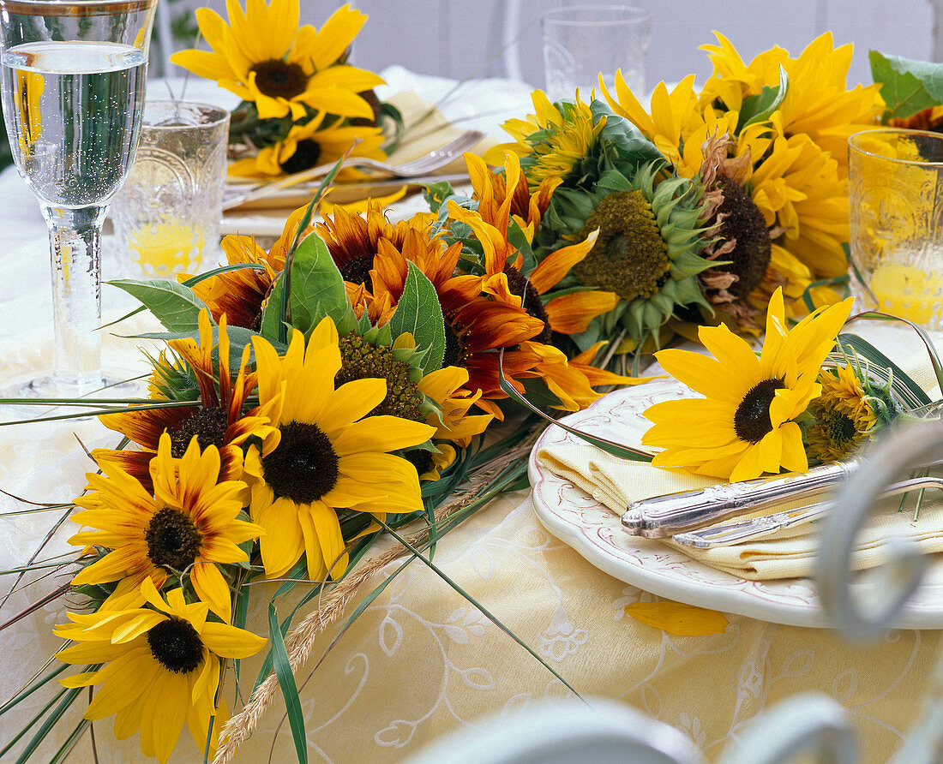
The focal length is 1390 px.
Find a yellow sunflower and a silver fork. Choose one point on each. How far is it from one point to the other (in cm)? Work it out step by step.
Yellow sunflower: pixel (322, 456), depth: about 54.6 cm
Silver fork: pixel (362, 164), depth: about 99.7 cm
Offset across the image: about 18.7 cm
Depth offset = 99.7 - 54.6 = 45.1 cm
Distance = sqrt(offset across the image^2 + depth offset^2) = sqrt(18.7^2 + 45.1^2) = 48.8 cm
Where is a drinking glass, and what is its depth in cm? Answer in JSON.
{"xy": [173, 191], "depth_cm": 83.7}
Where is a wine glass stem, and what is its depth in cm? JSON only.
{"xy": [76, 295], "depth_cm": 67.4}
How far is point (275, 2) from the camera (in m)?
0.887
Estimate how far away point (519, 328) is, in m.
0.607
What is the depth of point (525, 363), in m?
0.621
